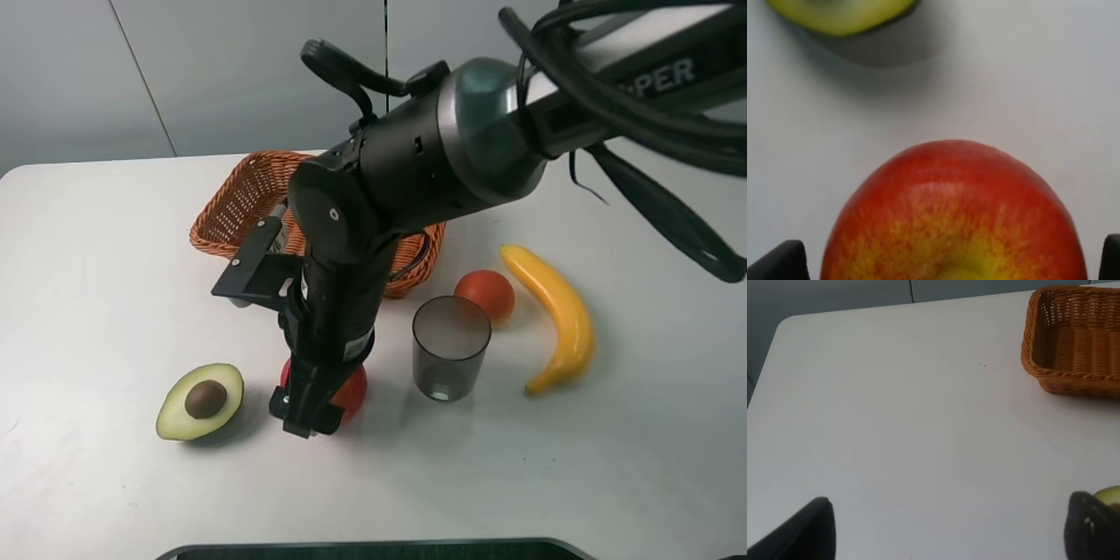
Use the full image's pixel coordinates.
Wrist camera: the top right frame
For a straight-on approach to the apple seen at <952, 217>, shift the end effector 0.3 centimetres to the left and 2.3 centimetres up.
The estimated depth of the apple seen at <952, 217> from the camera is 9.4 centimetres.
